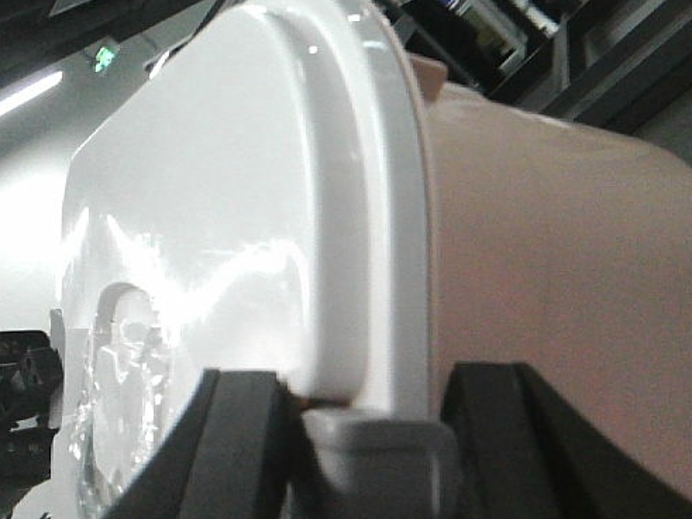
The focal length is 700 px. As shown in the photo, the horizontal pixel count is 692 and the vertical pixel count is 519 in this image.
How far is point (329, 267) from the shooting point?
11.2 cm

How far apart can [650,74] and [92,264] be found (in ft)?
3.015

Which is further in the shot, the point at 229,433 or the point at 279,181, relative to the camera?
the point at 279,181

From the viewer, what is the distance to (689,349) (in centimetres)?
15.3

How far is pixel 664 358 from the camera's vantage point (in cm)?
14.8

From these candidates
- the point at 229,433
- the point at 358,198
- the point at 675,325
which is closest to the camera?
the point at 229,433

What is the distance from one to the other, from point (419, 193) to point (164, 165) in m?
0.077

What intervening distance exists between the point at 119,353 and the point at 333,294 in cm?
8.7

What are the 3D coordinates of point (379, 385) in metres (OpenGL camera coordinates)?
(0.005, -0.019, -0.105)

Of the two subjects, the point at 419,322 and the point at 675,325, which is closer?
the point at 419,322

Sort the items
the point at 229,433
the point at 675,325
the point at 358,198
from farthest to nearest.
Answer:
the point at 675,325
the point at 358,198
the point at 229,433

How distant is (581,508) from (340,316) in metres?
0.045

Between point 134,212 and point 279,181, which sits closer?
point 279,181

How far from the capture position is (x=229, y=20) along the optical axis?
0.148 m

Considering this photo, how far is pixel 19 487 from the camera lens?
18.35 inches

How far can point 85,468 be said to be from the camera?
0.200 m

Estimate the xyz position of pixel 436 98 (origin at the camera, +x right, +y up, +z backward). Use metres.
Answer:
(0.018, 0.032, -0.139)

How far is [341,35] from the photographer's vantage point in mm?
125

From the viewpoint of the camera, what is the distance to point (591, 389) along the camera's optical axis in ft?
0.456

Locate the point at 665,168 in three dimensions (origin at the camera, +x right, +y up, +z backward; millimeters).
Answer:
(81, 23, -175)

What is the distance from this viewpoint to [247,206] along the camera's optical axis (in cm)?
12.7

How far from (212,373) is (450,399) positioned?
36mm

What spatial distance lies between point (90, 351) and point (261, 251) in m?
0.095
